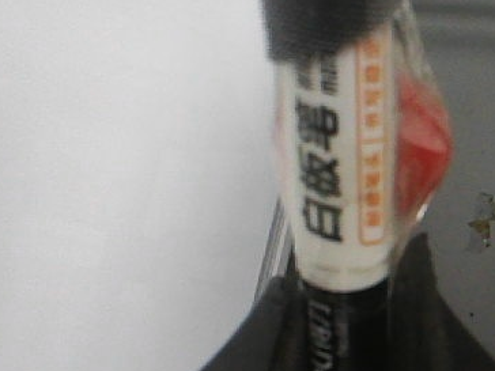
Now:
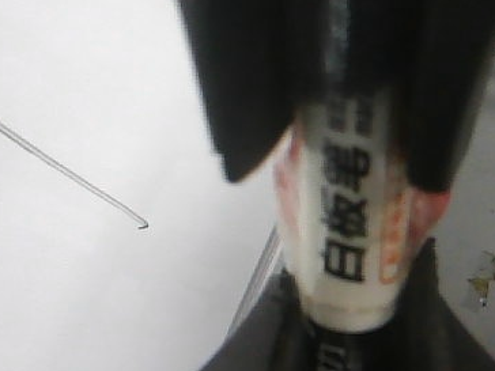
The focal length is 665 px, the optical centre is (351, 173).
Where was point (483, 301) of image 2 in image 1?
[486, 241]
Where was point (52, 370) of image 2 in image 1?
out of view
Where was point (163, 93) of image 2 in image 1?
[132, 135]
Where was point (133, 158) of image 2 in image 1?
[114, 206]
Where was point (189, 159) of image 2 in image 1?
[170, 195]
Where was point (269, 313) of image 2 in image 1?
on the gripper
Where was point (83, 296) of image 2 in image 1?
[91, 351]
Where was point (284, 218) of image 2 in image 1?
moved
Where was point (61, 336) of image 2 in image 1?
out of view
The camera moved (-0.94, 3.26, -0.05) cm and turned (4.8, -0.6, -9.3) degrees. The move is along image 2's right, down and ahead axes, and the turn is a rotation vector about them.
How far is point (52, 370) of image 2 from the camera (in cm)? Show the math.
In image 1: out of view, so can't triangulate
Depth by eye ≈ 30.9 cm
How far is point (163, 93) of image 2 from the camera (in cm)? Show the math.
In image 1: (132, 135)
Lens distortion: small
Without the rotation = (132, 135) rotated by (-4.8, 0.6, 9.3) degrees = (145, 156)
Disparity in y = 156 - 93 = 63 px
Pixels from centre = 156 - 173 = -17 px
Depth = (focal length × move down - pixels from centre × move ahead) / disparity = (665 × 3.26 - (-17) × (-0.05)) / 63 = (2167.9 - 0.85) / 63 = 2167.05 / 63 = 34.4 cm
